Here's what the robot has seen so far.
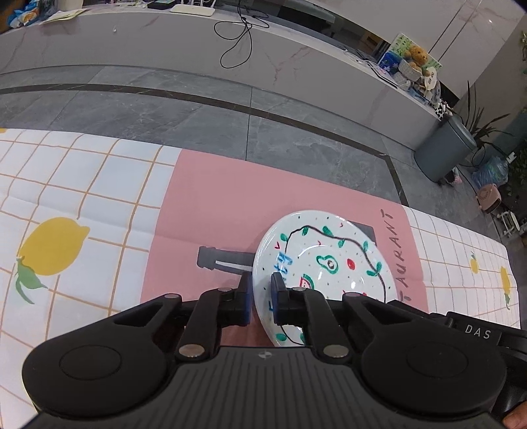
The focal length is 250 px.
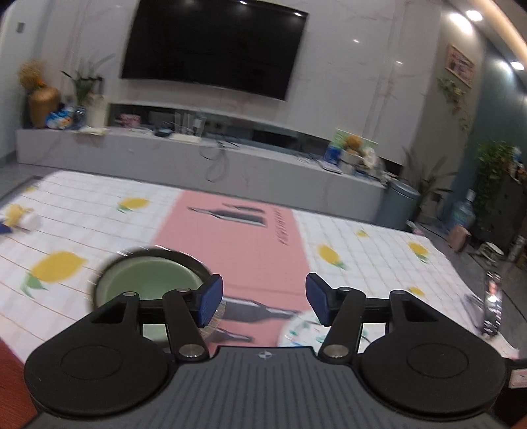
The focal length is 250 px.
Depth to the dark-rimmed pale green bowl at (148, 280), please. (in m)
around 0.215 m

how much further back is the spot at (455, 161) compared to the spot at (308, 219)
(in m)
around 1.130 m

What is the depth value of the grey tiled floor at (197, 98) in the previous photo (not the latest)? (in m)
around 0.867 m

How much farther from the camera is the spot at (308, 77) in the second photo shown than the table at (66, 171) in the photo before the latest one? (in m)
1.287 m

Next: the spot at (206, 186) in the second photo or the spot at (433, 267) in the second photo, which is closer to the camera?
the spot at (433, 267) in the second photo

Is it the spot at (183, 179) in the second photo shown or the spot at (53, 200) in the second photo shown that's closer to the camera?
the spot at (53, 200) in the second photo shown

